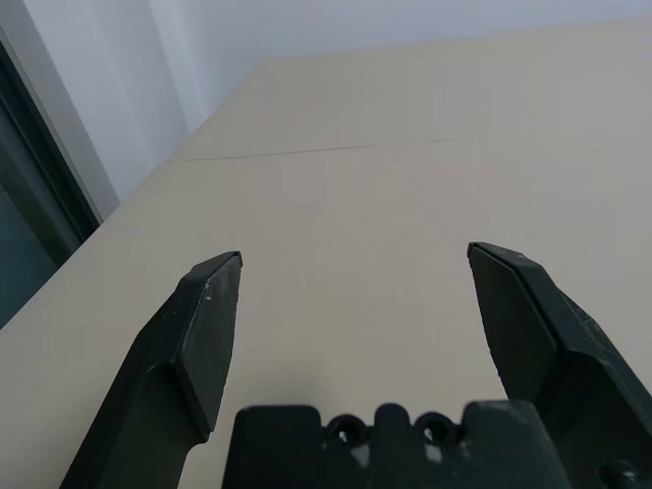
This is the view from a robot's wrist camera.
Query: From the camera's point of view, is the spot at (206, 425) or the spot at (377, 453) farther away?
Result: The spot at (206, 425)
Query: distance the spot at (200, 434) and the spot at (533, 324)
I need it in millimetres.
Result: Roughly 76 millimetres
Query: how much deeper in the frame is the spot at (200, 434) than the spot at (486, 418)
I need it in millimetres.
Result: Roughly 28 millimetres
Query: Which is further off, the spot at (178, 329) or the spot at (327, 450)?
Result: The spot at (178, 329)
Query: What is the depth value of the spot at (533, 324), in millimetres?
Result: Roughly 85 millimetres
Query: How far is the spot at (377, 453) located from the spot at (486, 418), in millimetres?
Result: Roughly 17 millimetres
